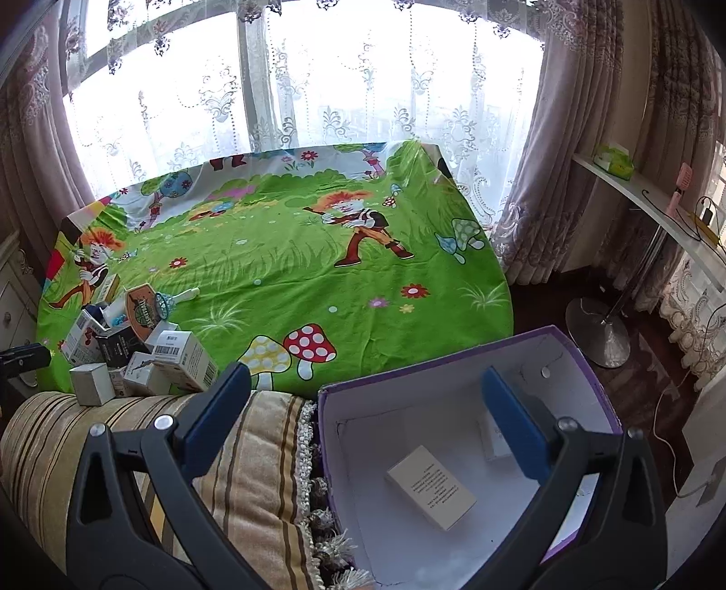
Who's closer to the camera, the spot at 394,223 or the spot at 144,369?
spot at 144,369
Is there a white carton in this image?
Yep
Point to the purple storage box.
431,408
